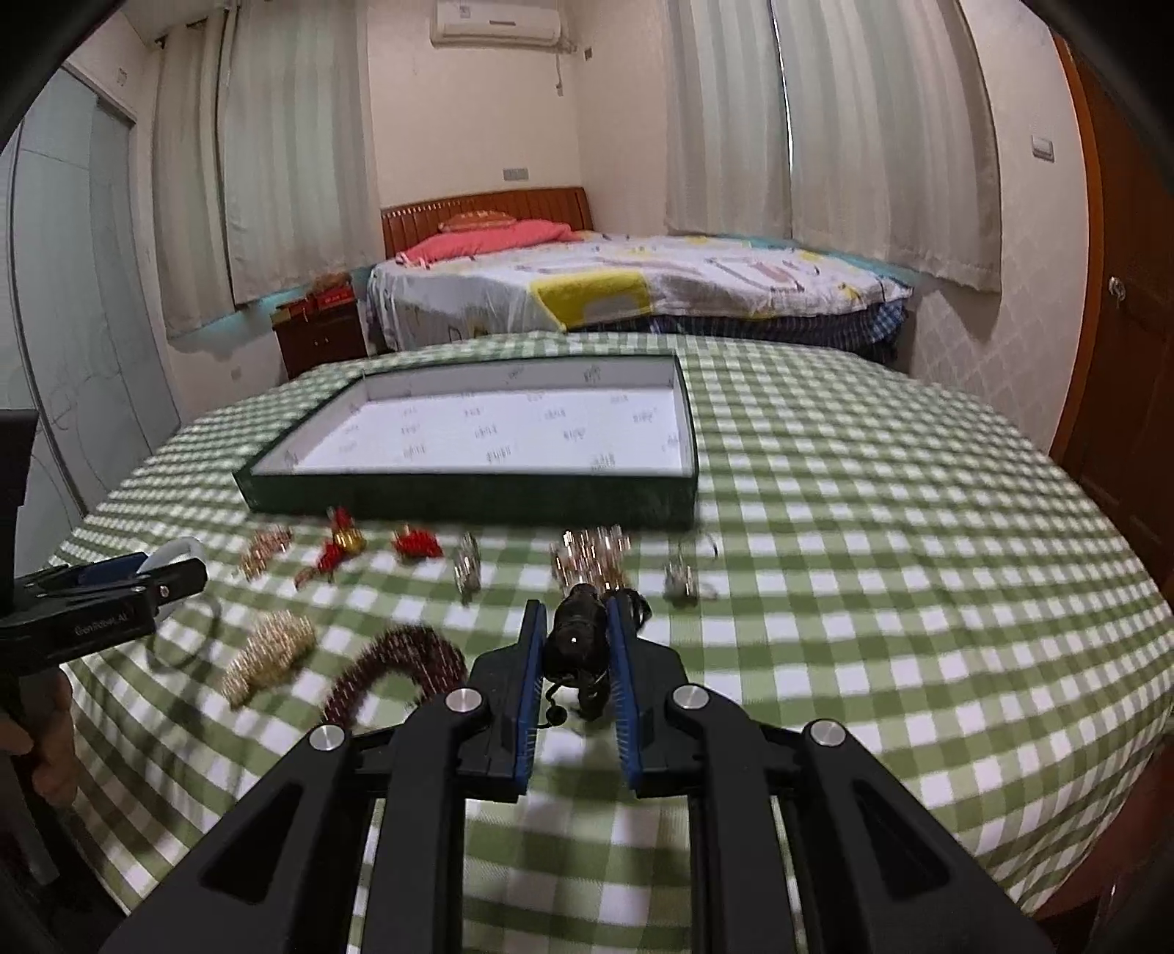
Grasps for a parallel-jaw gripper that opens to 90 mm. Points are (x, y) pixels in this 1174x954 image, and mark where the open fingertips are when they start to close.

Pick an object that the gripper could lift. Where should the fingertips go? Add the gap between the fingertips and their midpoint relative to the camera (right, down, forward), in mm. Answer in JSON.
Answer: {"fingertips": [[272, 713], [303, 601]], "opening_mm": 69, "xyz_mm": [-134, 71, 174]}

